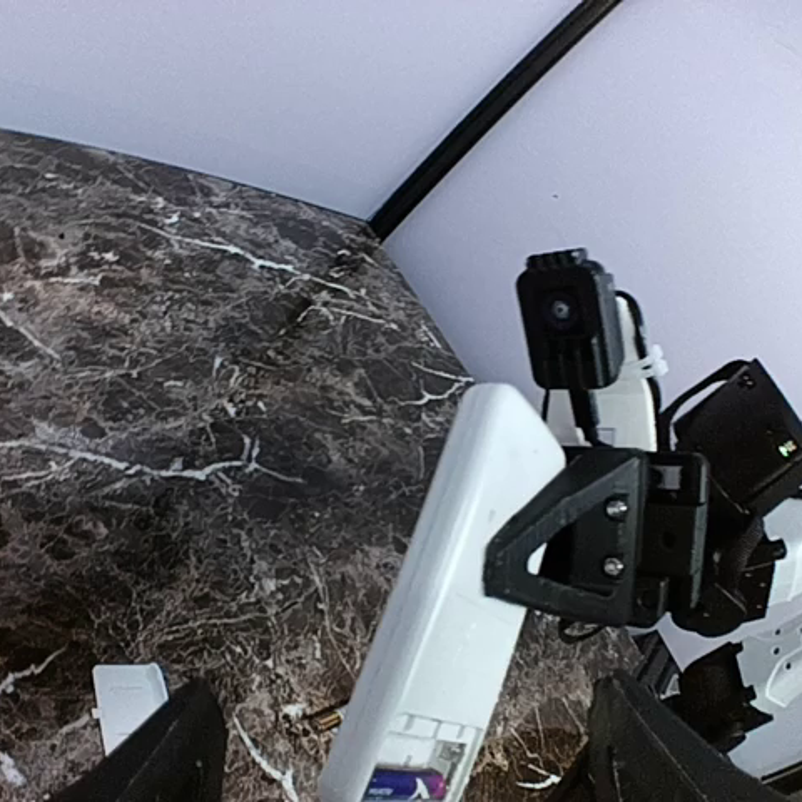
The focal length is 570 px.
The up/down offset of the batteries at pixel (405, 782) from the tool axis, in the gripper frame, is 6.0 centimeters down.
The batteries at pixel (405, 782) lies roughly 6.3 centimeters from the fingertips.
